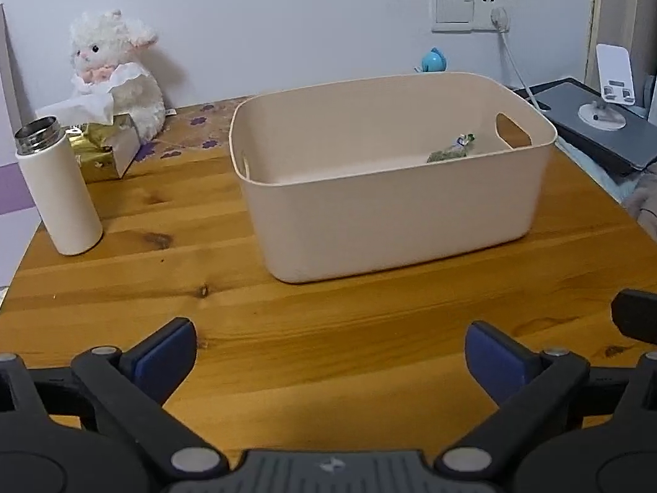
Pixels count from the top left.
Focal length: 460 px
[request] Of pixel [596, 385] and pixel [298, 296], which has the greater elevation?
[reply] Pixel [596, 385].
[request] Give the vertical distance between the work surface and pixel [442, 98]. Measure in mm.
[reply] 86 mm.
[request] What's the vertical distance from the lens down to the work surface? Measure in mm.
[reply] 298 mm.
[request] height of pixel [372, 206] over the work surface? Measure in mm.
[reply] 87 mm.
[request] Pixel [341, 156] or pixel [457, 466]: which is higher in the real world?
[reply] Pixel [457, 466].
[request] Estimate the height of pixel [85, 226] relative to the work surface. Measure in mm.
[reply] 29 mm.
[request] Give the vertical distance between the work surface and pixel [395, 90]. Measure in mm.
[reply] 101 mm.
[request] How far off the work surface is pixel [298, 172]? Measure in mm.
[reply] 16 mm.
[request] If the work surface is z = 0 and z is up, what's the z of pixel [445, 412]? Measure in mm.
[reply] 0 mm.
